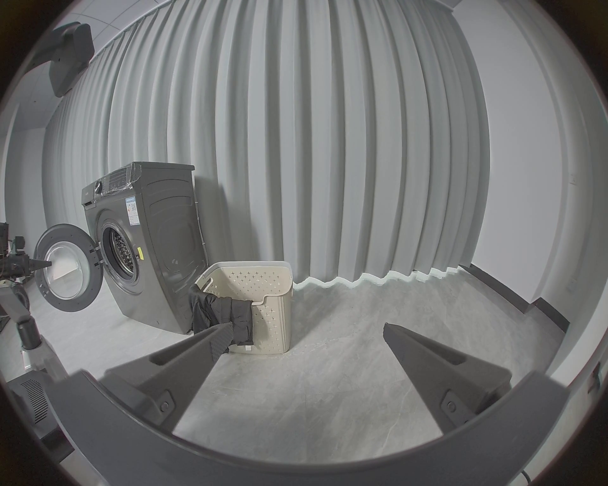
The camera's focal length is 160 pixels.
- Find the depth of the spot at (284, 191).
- Estimated at 99.6 centimeters.
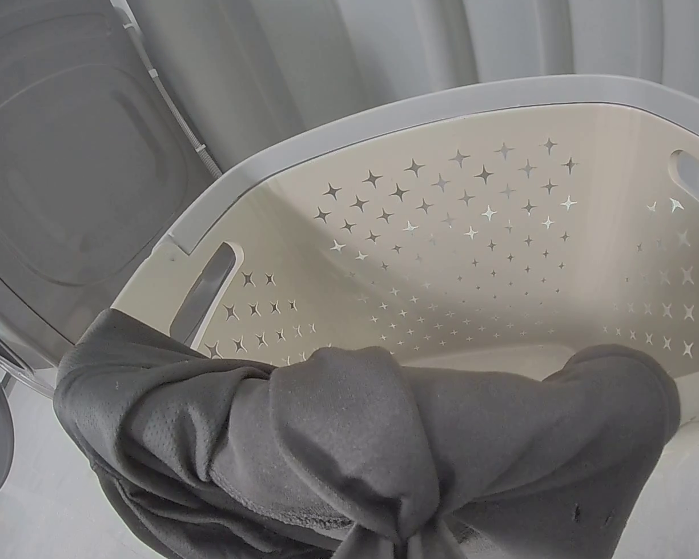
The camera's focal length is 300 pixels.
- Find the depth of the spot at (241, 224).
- Estimated at 27.4 centimeters.
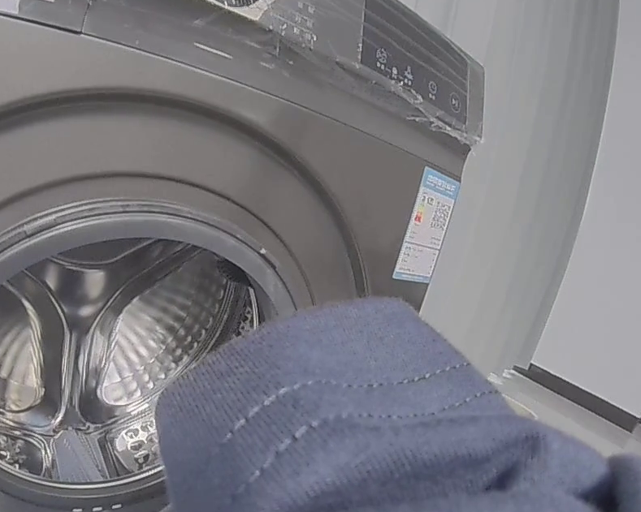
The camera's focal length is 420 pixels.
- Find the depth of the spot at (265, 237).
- Estimated at 32.3 centimeters.
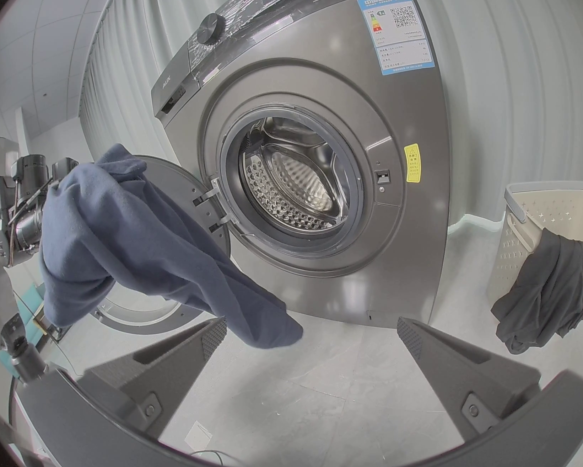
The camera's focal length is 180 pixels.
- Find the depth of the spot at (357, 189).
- Estimated at 28.1 centimeters.
